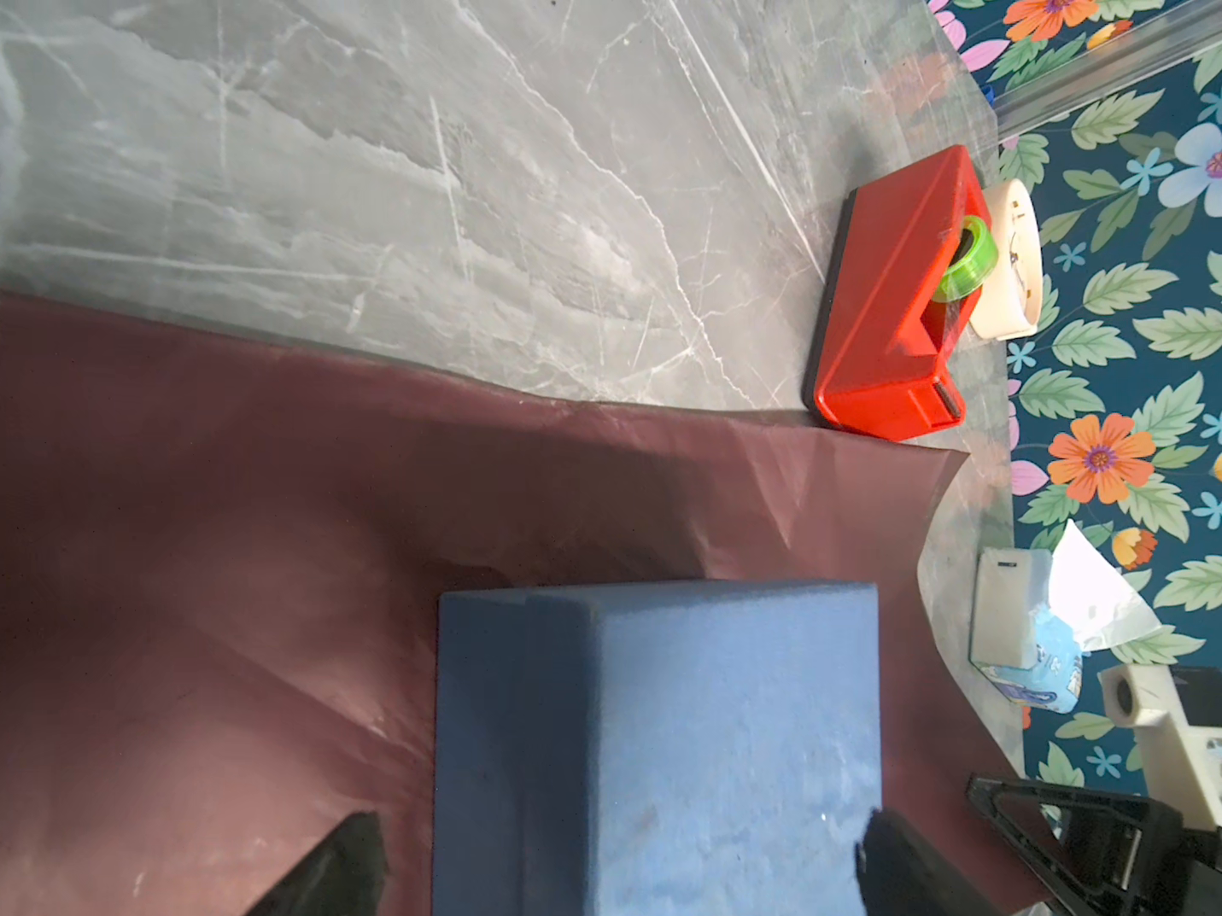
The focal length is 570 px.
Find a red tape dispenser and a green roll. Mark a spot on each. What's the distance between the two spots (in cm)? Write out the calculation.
Red tape dispenser: pixel (915, 250), depth ≈ 31.1 cm
Green roll: pixel (978, 250), depth ≈ 30.9 cm
Gap in the image plane ≈ 3.3 cm
Depth gap = 31.1 - 30.9 = 0.2 cm
Total distance = √(gap in the image plane² + depth gap²) = √(3.3² + 0.2²) = 3.3 cm
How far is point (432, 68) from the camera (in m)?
0.178
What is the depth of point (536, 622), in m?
0.131
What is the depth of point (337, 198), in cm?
15.7
